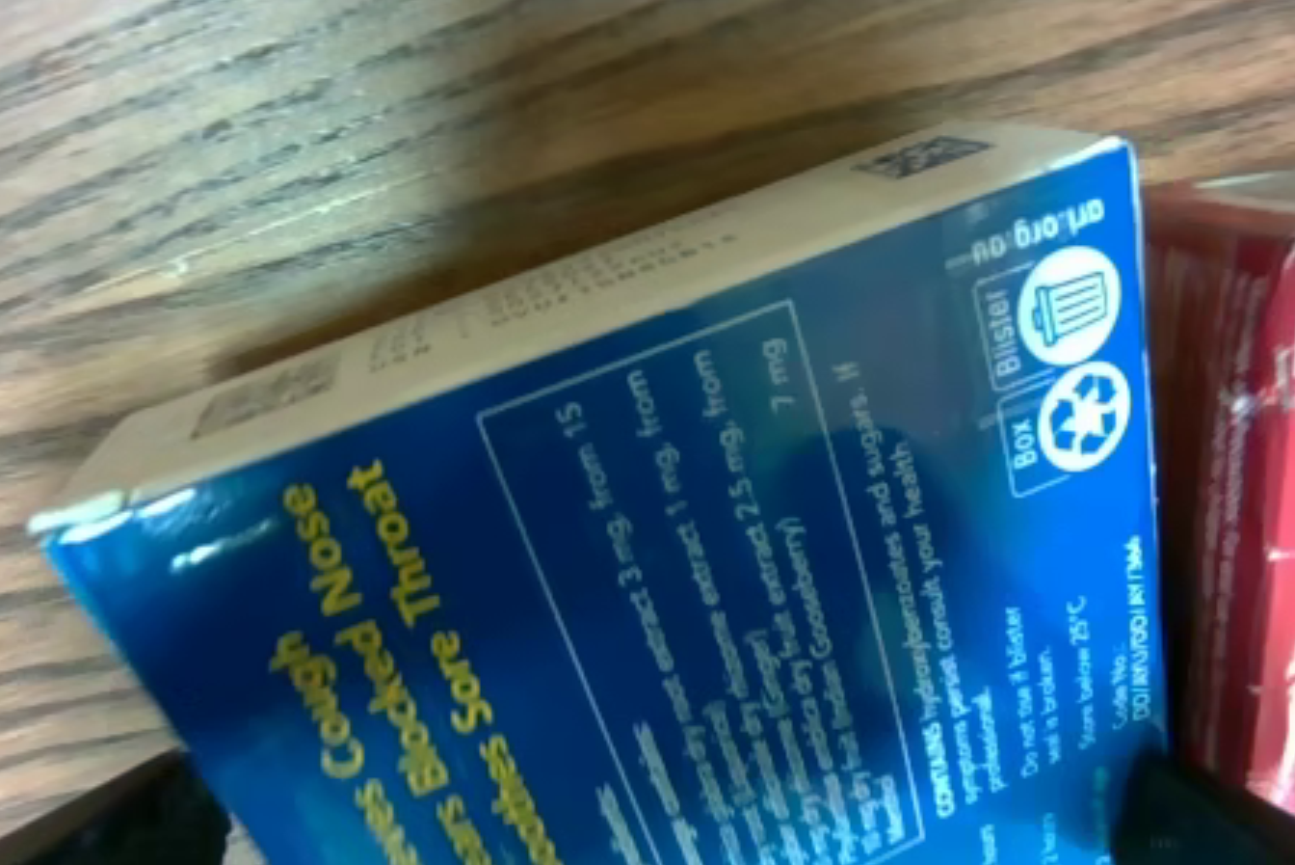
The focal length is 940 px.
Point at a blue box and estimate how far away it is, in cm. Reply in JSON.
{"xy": [617, 591], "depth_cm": 7.0}
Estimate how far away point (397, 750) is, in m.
0.071
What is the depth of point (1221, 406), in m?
0.080
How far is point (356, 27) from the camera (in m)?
0.081
